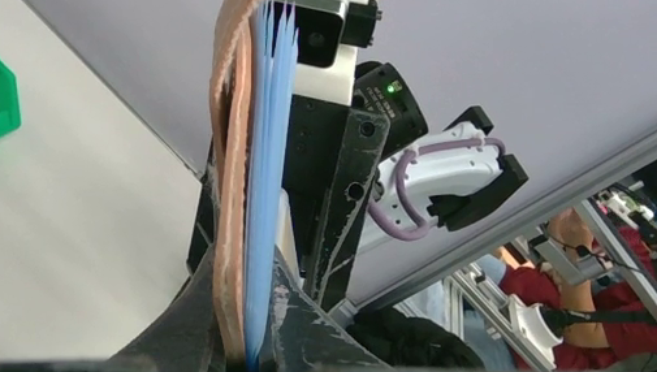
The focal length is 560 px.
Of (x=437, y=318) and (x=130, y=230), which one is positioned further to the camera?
(x=437, y=318)

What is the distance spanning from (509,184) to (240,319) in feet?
1.706

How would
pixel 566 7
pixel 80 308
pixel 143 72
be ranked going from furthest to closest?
pixel 143 72 → pixel 566 7 → pixel 80 308

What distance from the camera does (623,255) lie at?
3.376 ft

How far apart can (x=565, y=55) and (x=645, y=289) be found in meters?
0.470

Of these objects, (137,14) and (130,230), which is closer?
(130,230)

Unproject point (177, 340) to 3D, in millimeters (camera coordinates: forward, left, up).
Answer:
(82, 23, -23)

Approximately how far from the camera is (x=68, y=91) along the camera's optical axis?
76.9cm

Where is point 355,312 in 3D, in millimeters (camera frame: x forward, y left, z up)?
(1019, -44, -225)

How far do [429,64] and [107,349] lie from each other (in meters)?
0.573

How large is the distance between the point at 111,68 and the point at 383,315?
624 millimetres

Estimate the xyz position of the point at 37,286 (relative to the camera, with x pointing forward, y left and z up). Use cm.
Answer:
(56.3, 31.0, -10.8)

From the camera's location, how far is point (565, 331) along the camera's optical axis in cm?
153.0

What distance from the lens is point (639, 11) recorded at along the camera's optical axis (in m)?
0.759

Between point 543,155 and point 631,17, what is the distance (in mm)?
209

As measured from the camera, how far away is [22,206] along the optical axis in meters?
0.603

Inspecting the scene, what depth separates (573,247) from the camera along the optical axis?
1.099 metres

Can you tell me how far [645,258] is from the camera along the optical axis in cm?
106.0

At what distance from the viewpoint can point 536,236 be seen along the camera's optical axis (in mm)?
1053

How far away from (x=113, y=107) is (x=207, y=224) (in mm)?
602

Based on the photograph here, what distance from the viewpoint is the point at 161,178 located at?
82.5 cm

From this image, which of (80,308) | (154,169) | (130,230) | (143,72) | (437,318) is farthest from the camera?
(437,318)

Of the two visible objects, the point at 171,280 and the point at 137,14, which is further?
the point at 137,14
